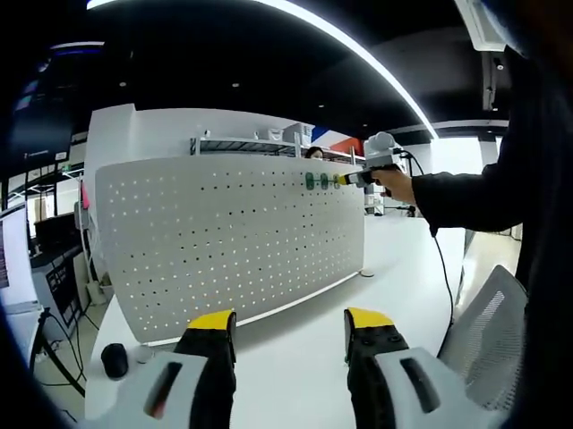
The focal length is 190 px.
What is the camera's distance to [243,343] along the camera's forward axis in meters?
0.32

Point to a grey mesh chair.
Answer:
(488,335)

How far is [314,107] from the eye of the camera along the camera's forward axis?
3.08 m

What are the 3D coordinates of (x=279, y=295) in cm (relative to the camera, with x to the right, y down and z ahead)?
(-2.1, 17.8, 43.7)

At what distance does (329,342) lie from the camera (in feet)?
1.02

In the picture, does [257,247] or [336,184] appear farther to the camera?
[336,184]

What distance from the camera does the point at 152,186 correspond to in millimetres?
265

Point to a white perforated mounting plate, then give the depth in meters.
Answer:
(224, 237), 0.351 meters

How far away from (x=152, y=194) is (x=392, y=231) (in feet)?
4.42

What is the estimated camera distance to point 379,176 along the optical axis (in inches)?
14.68

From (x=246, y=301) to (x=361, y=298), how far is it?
0.977 feet

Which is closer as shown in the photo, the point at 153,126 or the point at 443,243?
the point at 443,243

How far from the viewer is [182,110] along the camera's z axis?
2197 mm

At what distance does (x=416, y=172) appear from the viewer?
435.3 cm

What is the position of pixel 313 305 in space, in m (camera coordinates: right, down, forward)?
(0.066, 0.215, 0.455)

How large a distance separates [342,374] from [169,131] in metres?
3.07

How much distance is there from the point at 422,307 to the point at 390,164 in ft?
1.17

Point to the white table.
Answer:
(295, 357)

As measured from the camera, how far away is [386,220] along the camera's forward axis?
5.390 ft

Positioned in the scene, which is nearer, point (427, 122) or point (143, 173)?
point (143, 173)
